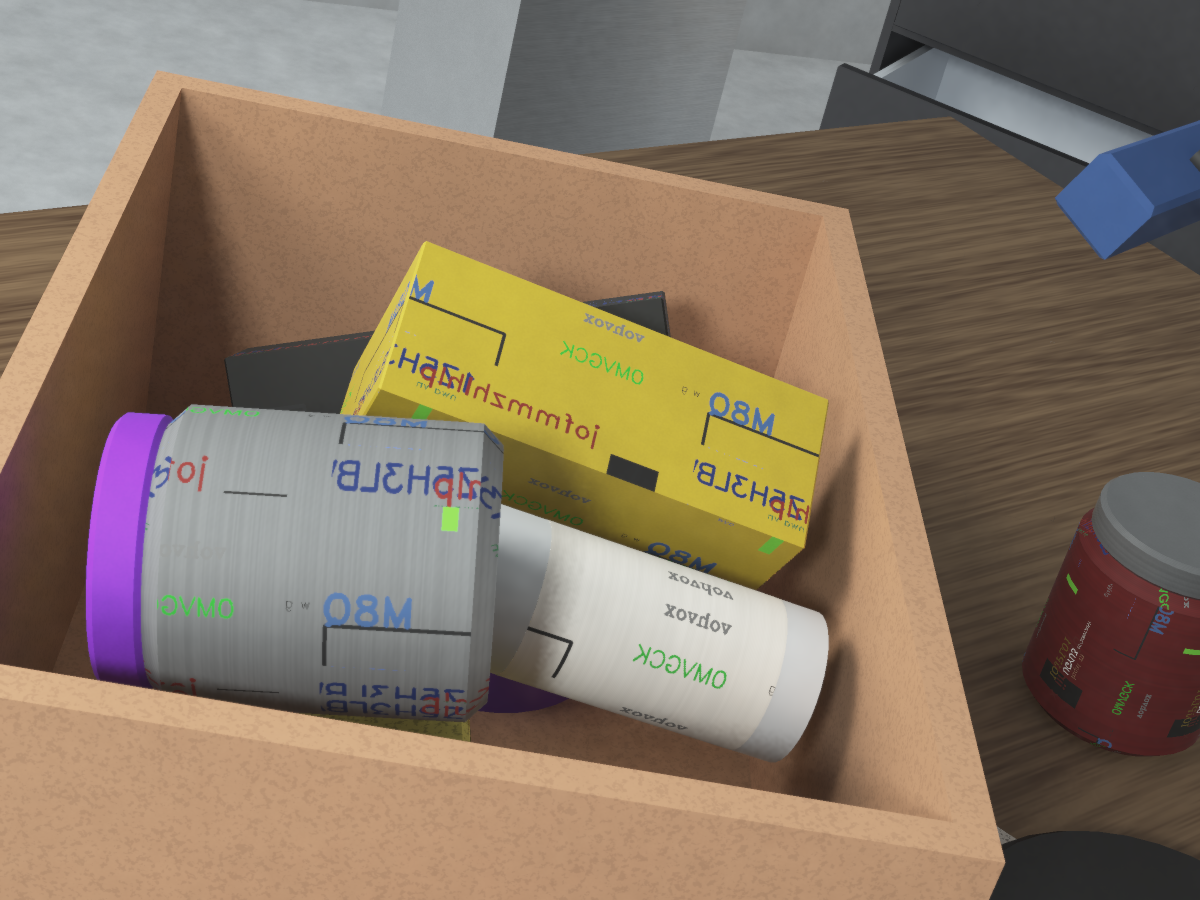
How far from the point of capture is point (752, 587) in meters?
0.708

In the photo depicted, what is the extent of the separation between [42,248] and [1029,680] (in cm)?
54.3

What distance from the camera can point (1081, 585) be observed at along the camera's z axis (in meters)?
0.844

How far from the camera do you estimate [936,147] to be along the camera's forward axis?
142.1 cm

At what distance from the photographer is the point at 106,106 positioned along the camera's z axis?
2.763 m

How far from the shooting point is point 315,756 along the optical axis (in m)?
0.506

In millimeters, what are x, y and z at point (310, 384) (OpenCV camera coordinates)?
(-113, -26, 776)

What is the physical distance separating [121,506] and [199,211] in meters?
0.338

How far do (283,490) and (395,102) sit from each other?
164.6 centimetres

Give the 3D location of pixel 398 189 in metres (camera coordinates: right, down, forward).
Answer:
(-0.086, -0.111, 0.845)

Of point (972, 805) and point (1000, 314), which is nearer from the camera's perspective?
point (972, 805)

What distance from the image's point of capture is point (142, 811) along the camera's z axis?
51.7 centimetres

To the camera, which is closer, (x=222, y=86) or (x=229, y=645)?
(x=229, y=645)

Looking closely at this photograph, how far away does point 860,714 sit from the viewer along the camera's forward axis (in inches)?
25.47

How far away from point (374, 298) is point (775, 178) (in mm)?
501

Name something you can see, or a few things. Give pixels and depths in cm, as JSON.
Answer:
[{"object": "box", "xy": [601, 417], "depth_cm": 67.0}]

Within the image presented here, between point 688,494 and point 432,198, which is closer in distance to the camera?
point 688,494

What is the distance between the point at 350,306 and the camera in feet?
2.873
